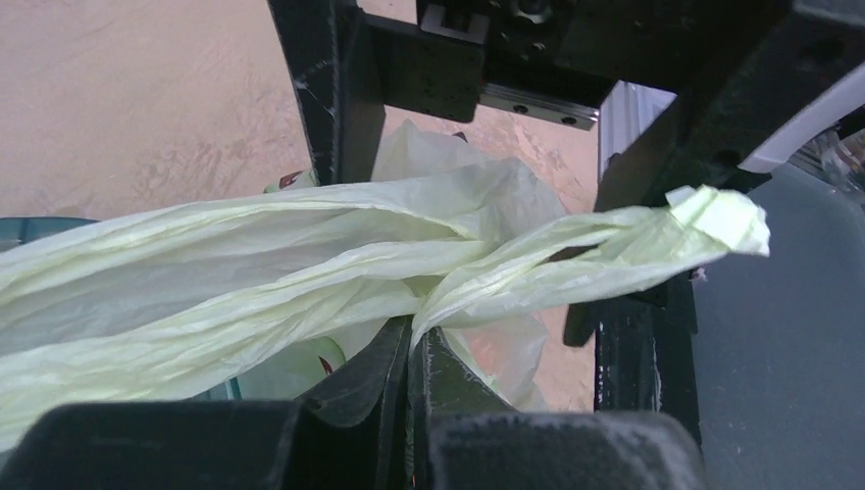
Give the horizontal offset in the image from the fingertips to the plastic bag seen at (157, 298).
Answer: left 7 cm
What distance separates the plastic bag seen at (157, 298) from the camera?
Answer: around 13 cm
